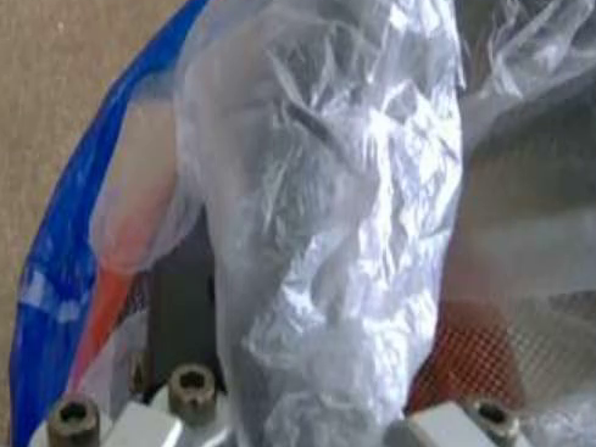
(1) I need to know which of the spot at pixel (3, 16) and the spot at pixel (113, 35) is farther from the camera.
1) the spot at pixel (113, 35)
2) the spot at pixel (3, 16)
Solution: 1) the spot at pixel (113, 35)
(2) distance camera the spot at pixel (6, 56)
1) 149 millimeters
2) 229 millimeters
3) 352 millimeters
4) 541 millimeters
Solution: 4) 541 millimeters
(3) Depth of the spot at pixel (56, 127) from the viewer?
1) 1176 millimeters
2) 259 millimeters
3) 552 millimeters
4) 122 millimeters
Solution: 3) 552 millimeters
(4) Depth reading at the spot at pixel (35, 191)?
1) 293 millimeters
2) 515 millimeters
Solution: 2) 515 millimeters
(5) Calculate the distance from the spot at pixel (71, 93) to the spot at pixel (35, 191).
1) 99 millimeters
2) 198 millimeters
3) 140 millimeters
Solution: 1) 99 millimeters
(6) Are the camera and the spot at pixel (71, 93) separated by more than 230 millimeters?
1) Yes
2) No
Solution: 1) Yes
